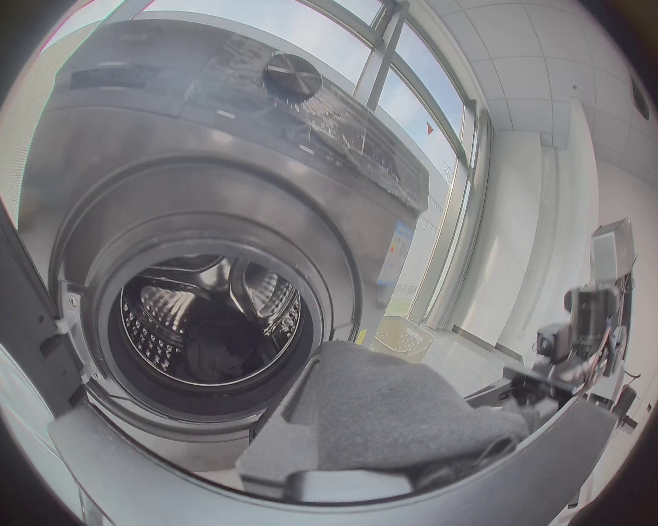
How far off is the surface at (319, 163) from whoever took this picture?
About 17.4 cm from the camera.
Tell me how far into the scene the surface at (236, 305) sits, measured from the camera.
45.6 cm or so.
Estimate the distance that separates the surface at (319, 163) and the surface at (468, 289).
They're about 241.6 cm apart.
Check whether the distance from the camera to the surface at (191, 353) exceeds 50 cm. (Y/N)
N
